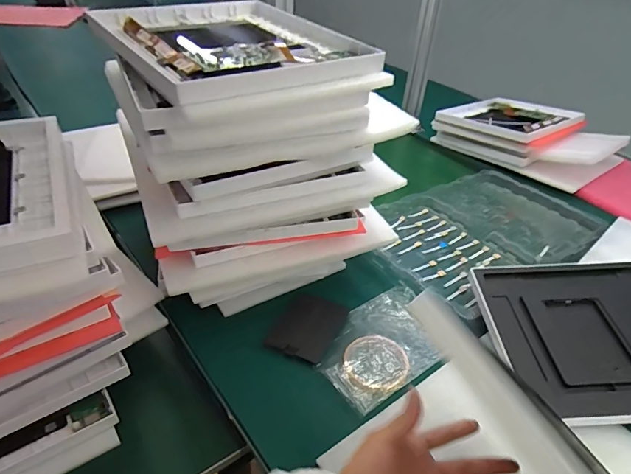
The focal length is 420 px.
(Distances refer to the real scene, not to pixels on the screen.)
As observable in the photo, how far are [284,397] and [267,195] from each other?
0.878 feet

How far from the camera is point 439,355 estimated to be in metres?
0.56

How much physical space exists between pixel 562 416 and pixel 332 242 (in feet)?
1.17

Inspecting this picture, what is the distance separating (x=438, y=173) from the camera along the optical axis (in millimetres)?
1166

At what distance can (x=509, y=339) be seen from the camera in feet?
1.83

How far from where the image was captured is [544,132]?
3.347 feet

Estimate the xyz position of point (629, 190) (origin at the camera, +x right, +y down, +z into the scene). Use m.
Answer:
(0.749, -0.107, 0.997)

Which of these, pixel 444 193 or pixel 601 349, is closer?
pixel 601 349

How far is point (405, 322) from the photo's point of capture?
24.30 inches

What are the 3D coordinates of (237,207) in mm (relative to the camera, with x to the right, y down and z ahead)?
(-95, -34, 523)

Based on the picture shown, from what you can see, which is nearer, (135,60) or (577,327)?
(135,60)

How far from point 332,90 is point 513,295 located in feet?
1.28

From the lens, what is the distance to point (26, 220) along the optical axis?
420 millimetres

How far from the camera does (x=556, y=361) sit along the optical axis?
0.52m

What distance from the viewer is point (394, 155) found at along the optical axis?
1.24 m

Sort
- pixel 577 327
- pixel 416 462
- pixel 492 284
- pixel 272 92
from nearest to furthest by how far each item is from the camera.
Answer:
pixel 416 462, pixel 272 92, pixel 577 327, pixel 492 284

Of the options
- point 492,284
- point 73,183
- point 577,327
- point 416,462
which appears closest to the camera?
point 416,462

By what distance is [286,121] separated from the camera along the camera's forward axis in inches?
18.29

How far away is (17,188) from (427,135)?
3.212 ft

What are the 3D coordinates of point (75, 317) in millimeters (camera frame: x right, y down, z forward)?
(-257, 88, 447)

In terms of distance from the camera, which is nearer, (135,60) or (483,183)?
(135,60)

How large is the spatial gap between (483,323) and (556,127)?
0.69 metres

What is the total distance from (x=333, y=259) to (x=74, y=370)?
357 mm
